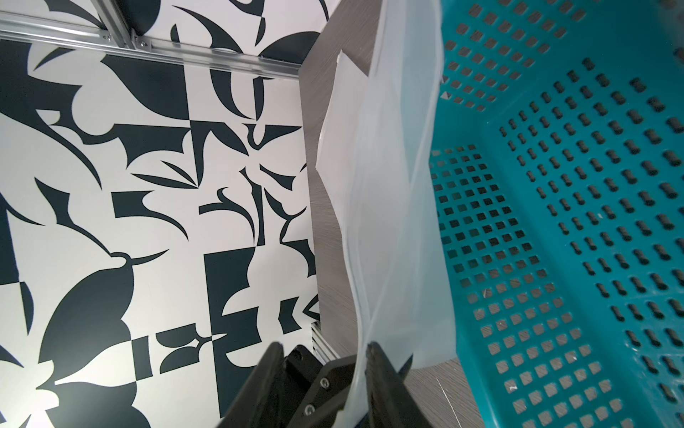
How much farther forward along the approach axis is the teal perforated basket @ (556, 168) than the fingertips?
about 125 millimeters

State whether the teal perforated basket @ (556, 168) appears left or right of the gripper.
right

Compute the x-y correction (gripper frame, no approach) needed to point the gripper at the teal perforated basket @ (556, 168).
right by 180 millimeters, up by 34 millimeters

